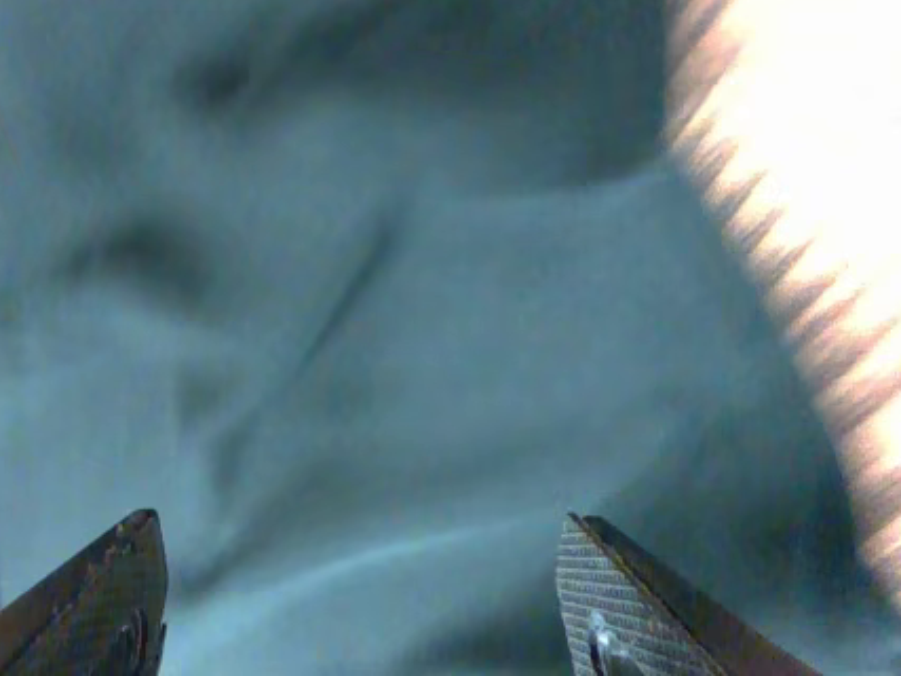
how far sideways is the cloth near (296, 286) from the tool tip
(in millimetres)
22 mm left
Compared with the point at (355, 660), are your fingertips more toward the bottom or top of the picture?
top
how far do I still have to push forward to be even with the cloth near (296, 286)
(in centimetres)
9.8 cm
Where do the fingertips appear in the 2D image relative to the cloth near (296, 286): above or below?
below
